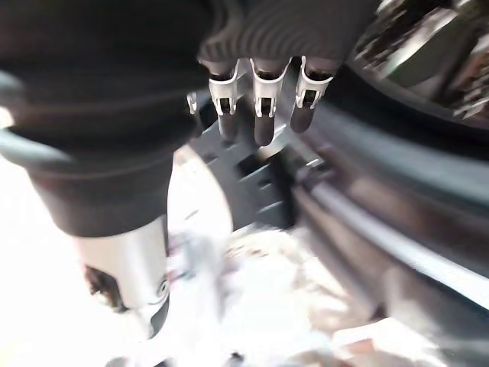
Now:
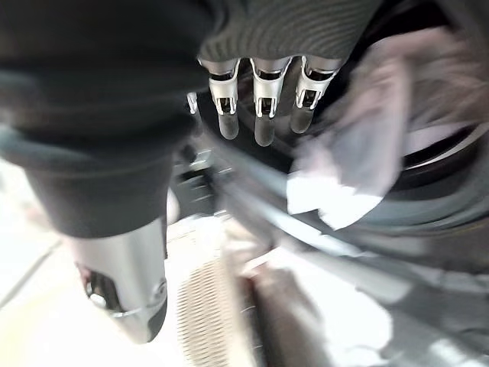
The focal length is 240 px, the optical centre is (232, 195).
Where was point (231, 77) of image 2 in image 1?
on the gripper
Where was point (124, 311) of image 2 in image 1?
on the gripper
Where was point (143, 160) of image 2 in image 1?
on the gripper
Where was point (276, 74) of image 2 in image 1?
on the gripper
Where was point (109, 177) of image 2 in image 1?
on the gripper
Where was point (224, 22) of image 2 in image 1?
on the gripper
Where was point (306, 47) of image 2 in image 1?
on the gripper
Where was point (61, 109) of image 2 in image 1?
on the gripper
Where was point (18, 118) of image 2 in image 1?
on the gripper
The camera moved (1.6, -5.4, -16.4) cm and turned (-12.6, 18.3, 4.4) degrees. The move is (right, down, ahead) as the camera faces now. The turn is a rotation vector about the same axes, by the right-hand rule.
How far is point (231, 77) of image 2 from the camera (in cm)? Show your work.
Same point in image 1: it moves with the camera, so can't triangulate
Depth by eye ≈ 13.1 cm
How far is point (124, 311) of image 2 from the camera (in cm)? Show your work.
Same point in image 1: it moves with the camera, so can't triangulate
Depth by eye ≈ 8.2 cm
